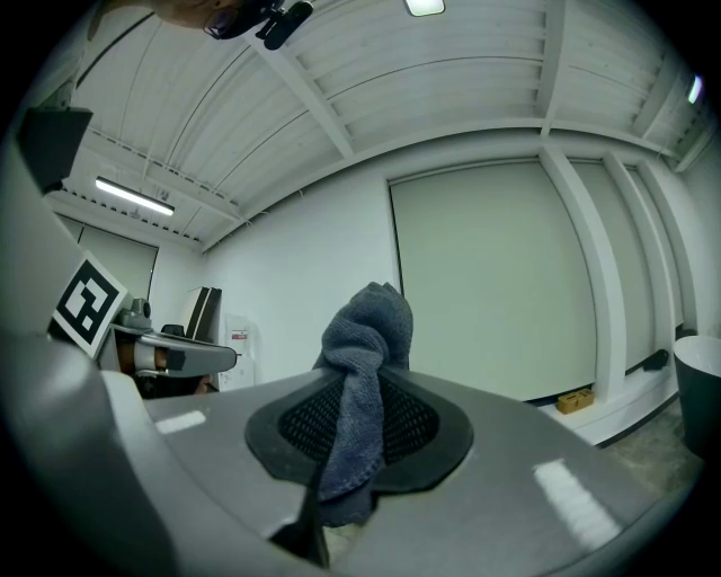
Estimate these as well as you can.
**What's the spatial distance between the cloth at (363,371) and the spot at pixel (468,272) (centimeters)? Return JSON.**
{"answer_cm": 125.6}

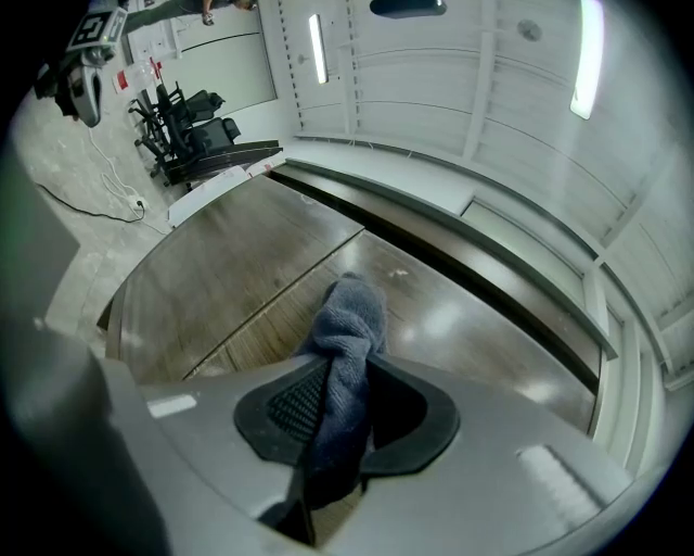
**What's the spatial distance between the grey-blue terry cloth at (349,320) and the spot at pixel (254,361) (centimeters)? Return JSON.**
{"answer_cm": 9.6}

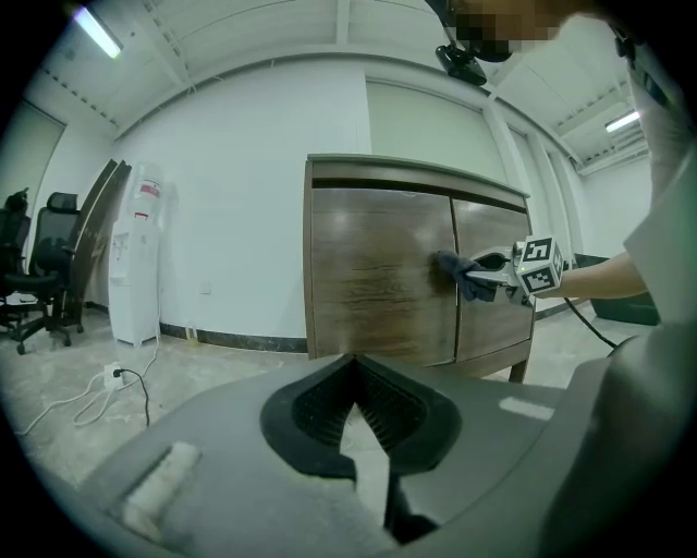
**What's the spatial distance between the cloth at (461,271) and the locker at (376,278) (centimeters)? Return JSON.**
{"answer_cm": 19.5}

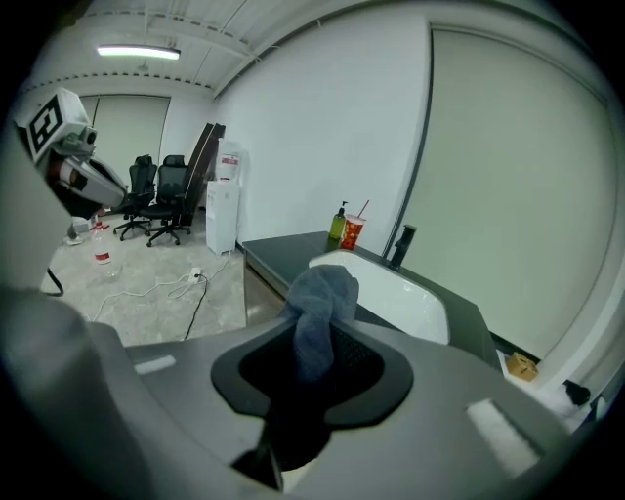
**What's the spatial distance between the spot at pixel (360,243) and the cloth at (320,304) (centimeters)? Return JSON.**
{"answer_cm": 70.4}

